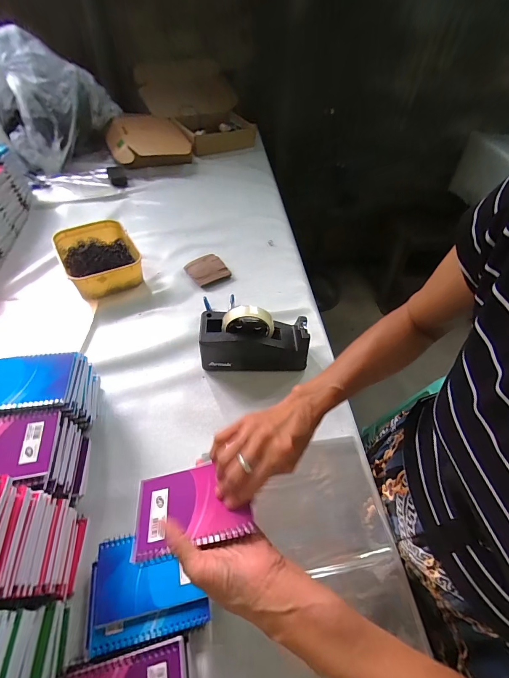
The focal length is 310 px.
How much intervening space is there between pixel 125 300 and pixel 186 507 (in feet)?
1.689

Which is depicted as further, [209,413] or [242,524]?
[209,413]

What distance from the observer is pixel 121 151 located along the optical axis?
3.645ft

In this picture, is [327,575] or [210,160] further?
[210,160]

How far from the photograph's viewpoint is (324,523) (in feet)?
1.467

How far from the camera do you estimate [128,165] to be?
1.102 metres

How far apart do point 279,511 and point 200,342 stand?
0.955 ft

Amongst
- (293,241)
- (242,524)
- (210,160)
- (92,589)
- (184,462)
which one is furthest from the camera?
(210,160)

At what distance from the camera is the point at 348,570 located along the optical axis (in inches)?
16.29

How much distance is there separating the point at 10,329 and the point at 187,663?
70.9cm

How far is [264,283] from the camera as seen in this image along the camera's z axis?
0.787 m

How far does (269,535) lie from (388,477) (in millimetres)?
183

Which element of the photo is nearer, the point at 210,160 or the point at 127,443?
the point at 127,443

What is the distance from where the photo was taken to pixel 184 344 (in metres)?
0.643

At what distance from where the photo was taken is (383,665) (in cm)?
23.4

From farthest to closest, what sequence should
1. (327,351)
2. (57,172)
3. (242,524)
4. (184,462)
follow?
(57,172) > (327,351) > (184,462) > (242,524)

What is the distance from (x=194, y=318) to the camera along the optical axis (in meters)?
0.683

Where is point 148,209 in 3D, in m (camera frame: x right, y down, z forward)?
(-0.336, -0.410, 0.982)

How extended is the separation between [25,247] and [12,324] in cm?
36.8

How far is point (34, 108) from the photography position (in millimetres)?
1019

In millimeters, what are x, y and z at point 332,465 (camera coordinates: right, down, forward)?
(123, 199, 487)

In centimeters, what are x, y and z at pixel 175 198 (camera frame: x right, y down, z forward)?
(-25.8, -46.2, 101.5)

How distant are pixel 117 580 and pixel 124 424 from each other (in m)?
0.216
